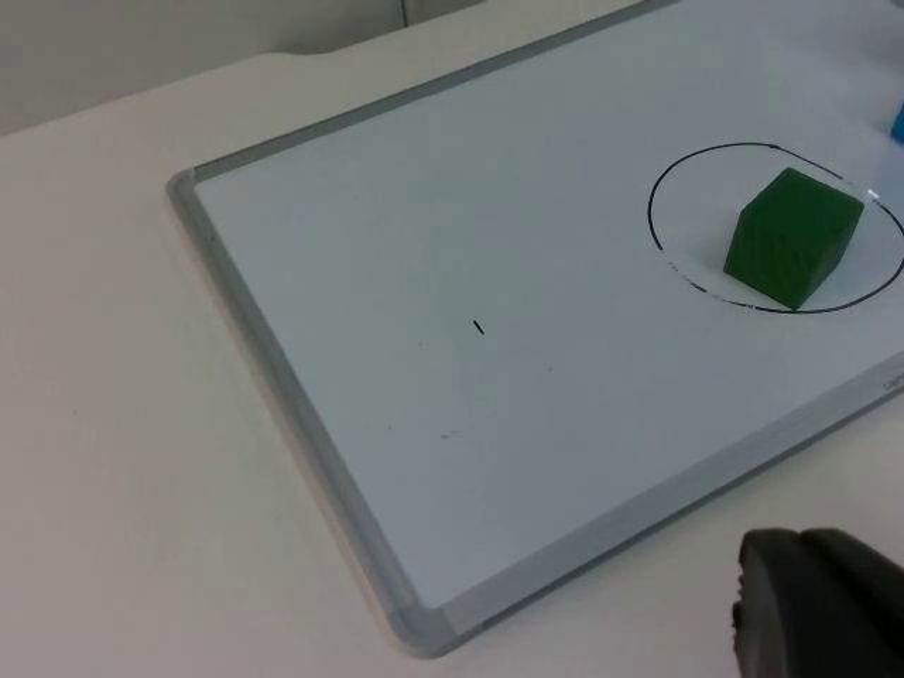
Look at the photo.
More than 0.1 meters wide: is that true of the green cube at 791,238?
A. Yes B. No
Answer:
B. No
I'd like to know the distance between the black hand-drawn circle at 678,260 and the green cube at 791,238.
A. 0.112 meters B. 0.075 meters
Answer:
B. 0.075 meters
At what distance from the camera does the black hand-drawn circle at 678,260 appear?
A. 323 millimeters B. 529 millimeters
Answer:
B. 529 millimeters
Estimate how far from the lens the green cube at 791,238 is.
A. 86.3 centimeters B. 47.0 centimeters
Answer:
B. 47.0 centimeters
